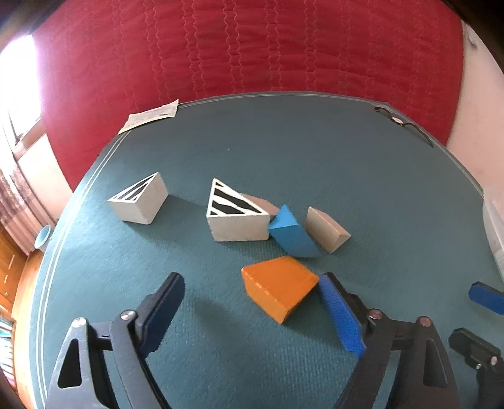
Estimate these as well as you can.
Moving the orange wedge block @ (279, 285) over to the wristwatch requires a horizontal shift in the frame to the right.
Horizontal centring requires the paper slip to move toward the right.
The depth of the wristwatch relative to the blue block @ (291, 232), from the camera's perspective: farther.
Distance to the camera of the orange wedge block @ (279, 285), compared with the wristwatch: closer.
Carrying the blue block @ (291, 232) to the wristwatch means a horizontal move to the right in the frame.
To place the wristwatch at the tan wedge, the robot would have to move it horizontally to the left in the image.
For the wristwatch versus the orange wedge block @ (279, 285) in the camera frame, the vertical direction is up.
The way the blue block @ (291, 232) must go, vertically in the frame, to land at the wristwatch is up.
